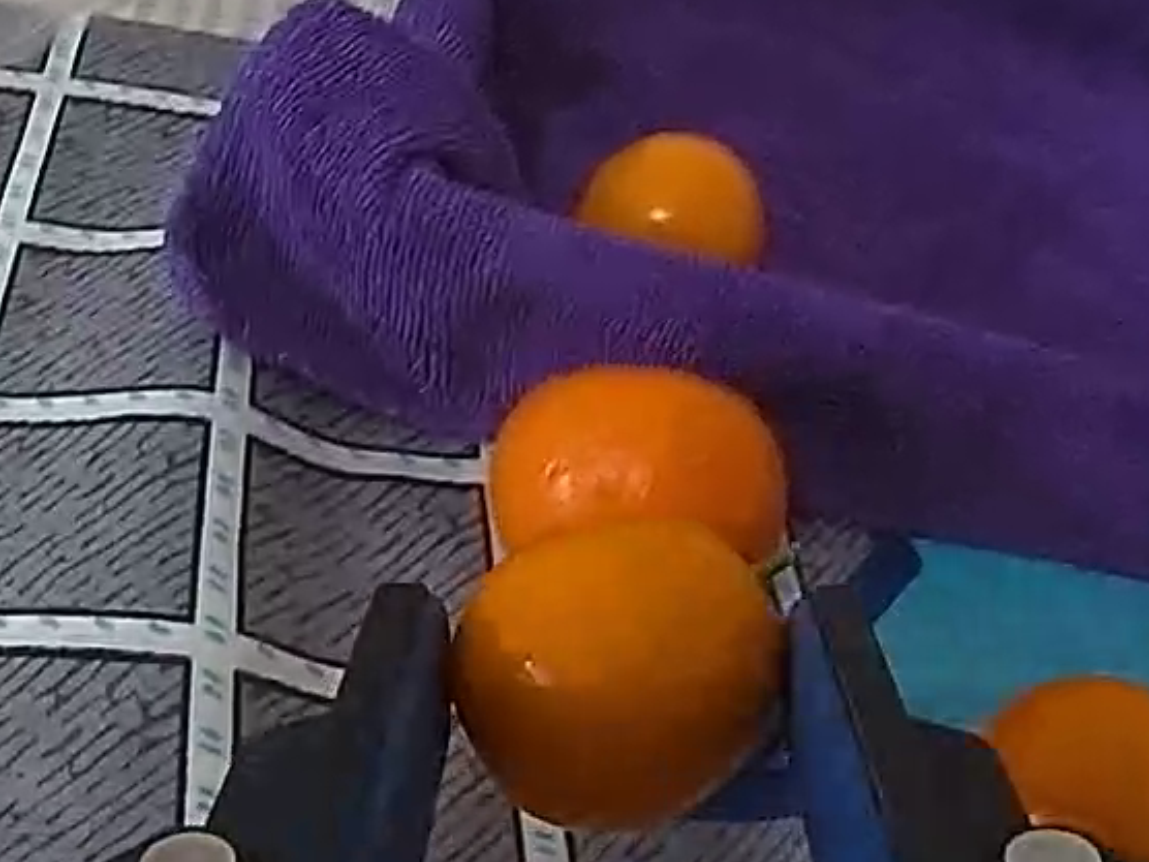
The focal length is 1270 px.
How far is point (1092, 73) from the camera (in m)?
0.354
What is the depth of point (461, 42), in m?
0.213
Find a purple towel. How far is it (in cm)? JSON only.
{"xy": [1123, 275], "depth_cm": 27.6}
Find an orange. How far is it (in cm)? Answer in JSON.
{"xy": [616, 668], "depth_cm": 10.6}
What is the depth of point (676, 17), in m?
0.310
